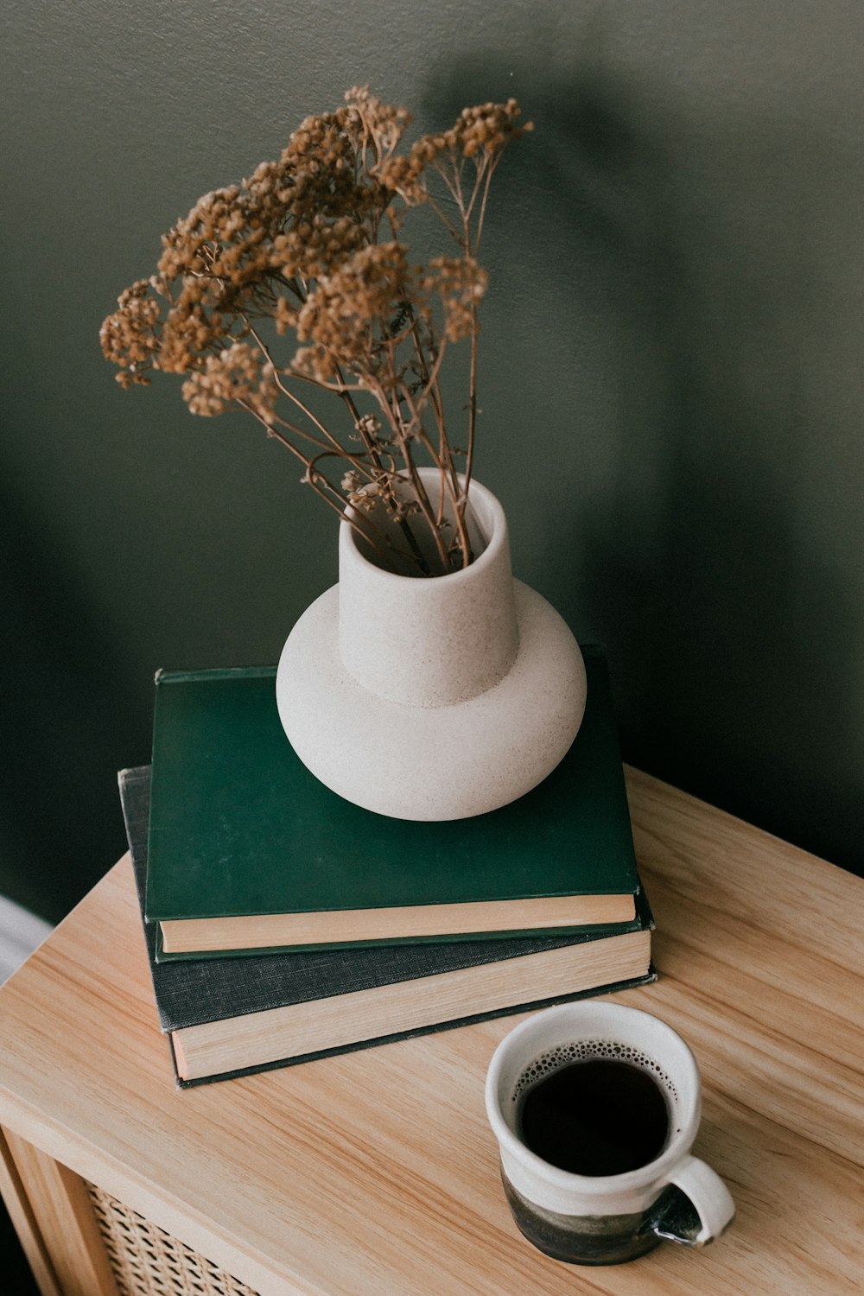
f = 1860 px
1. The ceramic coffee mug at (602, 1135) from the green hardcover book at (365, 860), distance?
around 16.5 centimetres
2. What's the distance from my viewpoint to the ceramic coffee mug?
around 76.8 centimetres
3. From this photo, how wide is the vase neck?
around 8.0 centimetres
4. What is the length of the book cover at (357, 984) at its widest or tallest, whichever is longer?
around 22.5 centimetres
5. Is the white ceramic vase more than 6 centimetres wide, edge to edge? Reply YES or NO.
YES
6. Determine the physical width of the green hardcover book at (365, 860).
around 13.0 centimetres
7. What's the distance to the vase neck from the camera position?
around 77.5 centimetres
